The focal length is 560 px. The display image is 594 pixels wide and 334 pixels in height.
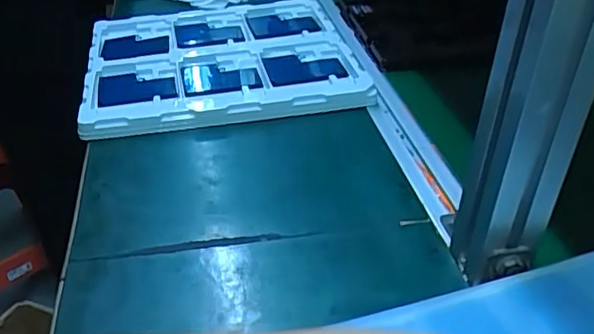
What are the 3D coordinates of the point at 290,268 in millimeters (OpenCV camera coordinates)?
(-6, 78, 440)

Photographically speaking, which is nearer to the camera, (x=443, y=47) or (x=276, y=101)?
(x=276, y=101)

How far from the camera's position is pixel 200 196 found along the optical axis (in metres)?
0.497

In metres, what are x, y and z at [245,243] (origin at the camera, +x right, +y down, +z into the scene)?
(-0.042, 0.061, 0.449)

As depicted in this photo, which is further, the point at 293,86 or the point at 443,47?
the point at 443,47

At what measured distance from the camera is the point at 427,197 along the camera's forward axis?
50.5 centimetres

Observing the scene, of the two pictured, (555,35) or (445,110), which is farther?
(445,110)

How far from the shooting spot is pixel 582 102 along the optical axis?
34.7 centimetres

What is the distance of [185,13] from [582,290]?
0.608 m

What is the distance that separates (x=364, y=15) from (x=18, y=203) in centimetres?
112.4

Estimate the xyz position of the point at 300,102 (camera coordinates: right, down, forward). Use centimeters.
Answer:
(0.2, -6.9, 60.6)

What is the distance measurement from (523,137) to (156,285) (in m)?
0.269

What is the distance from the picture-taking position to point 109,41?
2.429 feet

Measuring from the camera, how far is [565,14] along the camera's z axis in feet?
1.036

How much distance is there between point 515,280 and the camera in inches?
14.76

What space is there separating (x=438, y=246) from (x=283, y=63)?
1.058 feet

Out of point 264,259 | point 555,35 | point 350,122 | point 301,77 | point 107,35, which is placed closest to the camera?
point 555,35

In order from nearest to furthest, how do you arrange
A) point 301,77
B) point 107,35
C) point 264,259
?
point 264,259
point 301,77
point 107,35

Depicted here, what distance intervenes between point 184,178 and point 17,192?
111.6 cm

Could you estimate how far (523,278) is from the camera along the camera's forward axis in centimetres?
37.5

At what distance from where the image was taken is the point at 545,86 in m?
0.339

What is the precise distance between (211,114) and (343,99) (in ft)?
0.460

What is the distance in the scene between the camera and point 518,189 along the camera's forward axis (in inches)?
15.09
